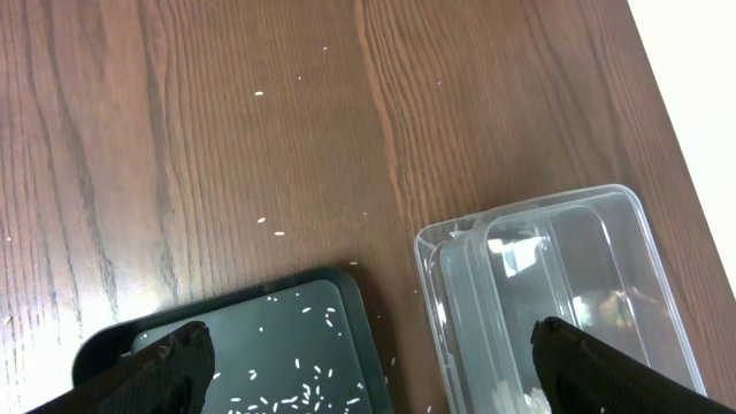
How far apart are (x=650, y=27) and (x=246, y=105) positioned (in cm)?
47.3

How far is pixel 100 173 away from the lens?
0.955ft

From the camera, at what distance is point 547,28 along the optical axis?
0.42m

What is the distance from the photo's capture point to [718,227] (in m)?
0.41

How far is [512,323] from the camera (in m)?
0.34

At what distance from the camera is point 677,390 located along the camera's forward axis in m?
0.06

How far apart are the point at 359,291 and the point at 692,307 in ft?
1.17

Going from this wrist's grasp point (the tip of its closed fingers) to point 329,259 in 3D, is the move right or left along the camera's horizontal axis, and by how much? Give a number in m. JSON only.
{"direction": "left", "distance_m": 0.033}

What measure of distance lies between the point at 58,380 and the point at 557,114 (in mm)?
493

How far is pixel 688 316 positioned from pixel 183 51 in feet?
1.83

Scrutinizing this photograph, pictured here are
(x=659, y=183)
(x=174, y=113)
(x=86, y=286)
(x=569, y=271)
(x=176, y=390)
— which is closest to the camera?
(x=176, y=390)

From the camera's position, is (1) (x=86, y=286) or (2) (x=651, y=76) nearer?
(1) (x=86, y=286)

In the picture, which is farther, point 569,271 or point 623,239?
point 569,271

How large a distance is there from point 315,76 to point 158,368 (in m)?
0.31

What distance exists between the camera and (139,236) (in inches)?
11.35

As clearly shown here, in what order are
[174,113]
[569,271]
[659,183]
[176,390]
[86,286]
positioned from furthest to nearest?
[659,183] → [569,271] → [174,113] → [86,286] → [176,390]

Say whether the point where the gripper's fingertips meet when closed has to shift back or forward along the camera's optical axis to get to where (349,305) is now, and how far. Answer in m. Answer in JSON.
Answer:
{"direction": "forward", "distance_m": 0.213}

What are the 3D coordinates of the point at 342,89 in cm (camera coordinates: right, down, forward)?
(-2.6, -11.1, 34.9)

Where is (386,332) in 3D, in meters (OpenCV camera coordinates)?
(0.014, 0.105, 0.314)

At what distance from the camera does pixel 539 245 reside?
355mm

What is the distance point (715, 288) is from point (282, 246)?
0.46 meters

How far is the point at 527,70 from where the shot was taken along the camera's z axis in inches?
15.73

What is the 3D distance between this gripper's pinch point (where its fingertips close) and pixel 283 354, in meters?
0.22

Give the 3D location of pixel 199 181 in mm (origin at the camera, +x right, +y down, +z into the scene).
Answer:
(-140, -22, 306)

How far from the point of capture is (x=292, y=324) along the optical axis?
0.975 ft

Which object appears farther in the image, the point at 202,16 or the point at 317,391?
the point at 202,16

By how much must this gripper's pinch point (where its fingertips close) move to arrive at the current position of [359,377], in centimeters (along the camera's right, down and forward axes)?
(-0.8, 10.3, 20.5)
